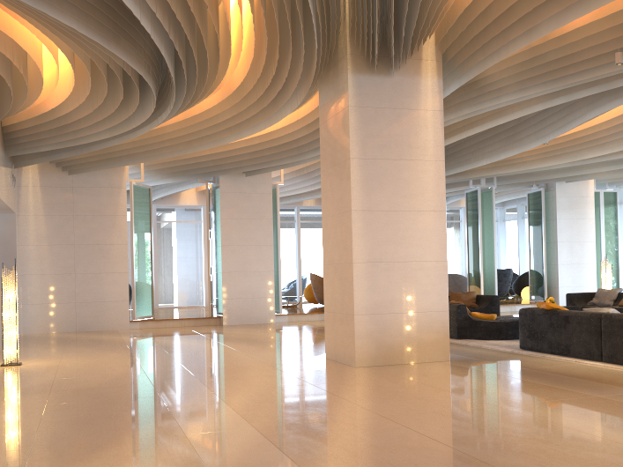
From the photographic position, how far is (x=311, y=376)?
854 cm

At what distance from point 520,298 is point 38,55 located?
1863 cm

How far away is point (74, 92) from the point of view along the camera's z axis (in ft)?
41.7

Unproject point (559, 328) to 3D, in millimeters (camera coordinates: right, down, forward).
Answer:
(3114, 1186, 9561)

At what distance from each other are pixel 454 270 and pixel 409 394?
21969mm

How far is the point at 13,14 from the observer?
8906 mm

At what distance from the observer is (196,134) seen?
571 inches

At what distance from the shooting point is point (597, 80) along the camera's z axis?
10.4m

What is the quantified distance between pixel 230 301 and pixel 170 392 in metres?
10.8

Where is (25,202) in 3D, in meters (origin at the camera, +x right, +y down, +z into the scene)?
(-6.24, -0.67, 17.75)

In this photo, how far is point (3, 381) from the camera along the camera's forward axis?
9.14 meters

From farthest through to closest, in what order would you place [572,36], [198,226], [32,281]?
[198,226]
[32,281]
[572,36]

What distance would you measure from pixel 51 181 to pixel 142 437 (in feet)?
44.1

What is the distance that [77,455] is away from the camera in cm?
503

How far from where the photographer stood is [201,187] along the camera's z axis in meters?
25.2

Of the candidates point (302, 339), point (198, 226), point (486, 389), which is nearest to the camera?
point (486, 389)

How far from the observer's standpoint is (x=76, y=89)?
12.6 meters

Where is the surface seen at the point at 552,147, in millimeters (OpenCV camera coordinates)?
(5311, -1903, 17011)

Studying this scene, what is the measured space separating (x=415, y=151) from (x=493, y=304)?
25.7 ft

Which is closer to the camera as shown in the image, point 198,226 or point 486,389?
point 486,389

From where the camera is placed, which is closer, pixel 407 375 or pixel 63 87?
pixel 407 375

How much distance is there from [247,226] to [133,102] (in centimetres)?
726

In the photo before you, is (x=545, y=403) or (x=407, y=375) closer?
(x=545, y=403)
